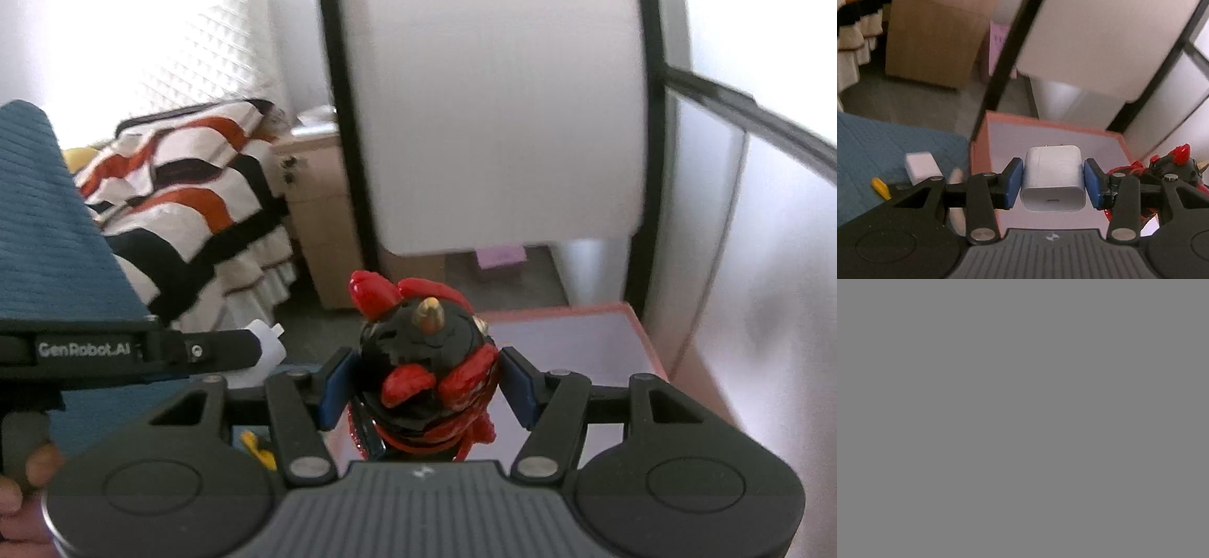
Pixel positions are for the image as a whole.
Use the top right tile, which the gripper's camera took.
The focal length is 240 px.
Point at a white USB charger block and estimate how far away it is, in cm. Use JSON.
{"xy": [1053, 179], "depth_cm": 13.1}
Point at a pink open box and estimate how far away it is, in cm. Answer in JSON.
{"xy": [1048, 125], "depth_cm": 43.5}
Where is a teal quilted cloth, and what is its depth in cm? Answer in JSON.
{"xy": [863, 150], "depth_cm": 32.0}
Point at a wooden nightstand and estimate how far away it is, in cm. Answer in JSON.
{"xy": [940, 23], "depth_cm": 79.9}
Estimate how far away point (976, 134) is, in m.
0.446
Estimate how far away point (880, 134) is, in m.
0.360
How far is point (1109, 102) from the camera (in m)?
0.637
